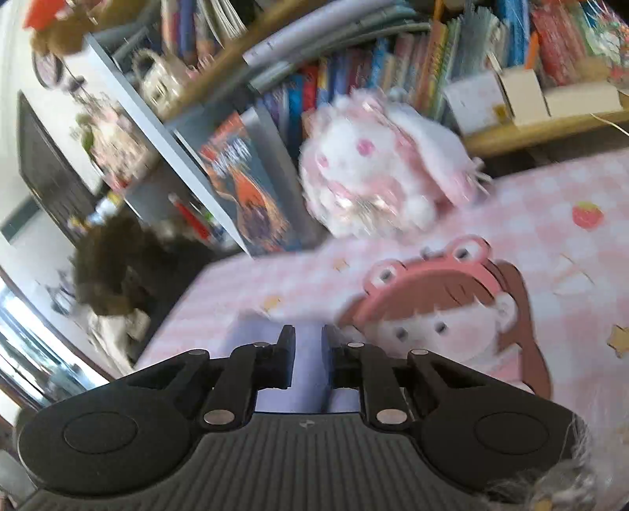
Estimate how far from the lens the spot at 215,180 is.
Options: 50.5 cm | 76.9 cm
50.5 cm
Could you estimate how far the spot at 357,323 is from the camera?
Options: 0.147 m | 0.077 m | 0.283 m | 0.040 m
0.283 m
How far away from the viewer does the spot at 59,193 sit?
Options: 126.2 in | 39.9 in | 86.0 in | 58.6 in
58.6 in
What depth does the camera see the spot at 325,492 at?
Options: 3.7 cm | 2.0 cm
3.7 cm
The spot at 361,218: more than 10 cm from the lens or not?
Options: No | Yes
Yes
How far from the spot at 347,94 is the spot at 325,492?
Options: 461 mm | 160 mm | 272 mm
461 mm
